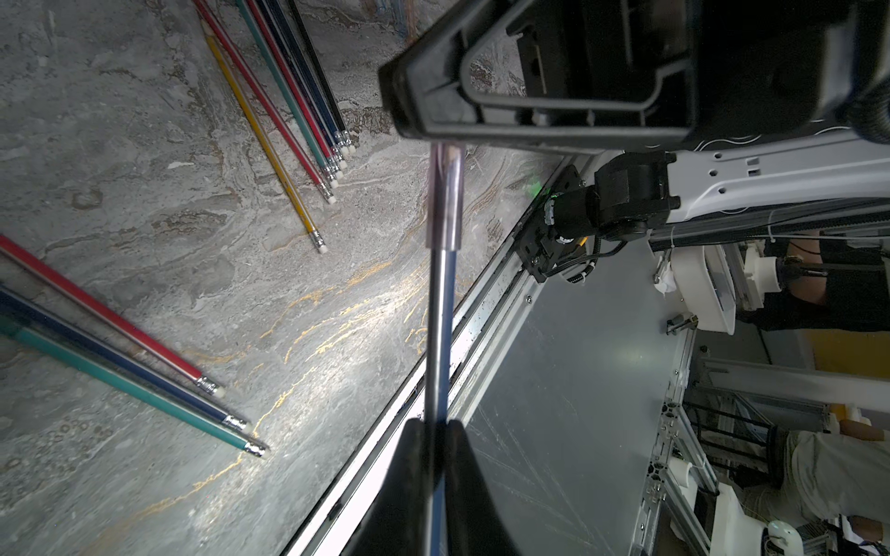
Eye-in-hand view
Please state the horizontal and vertical adjustment that aligns the gripper's axis with the yellow pencil @ (208, 31). Give it in cm. Round it. Reply in plain English.
Answer: In the plane perpendicular to the gripper's axis, the tool must move to align with the yellow pencil @ (208, 31) by 17 cm left and 13 cm up.
How big is the gap between the gripper tips and the red pencil @ (193, 373), in cm? Round it. Reply in plain English.
Answer: Measured at the fingertips, my distance to the red pencil @ (193, 373) is 20 cm.
From the fingertips, how far forward (along the gripper axis) is the yellow pencil @ (208, 31), in cm? Round it. Reply in plain English.
Answer: The yellow pencil @ (208, 31) lies ahead of the gripper tips, along the gripper axis, by 22 cm.
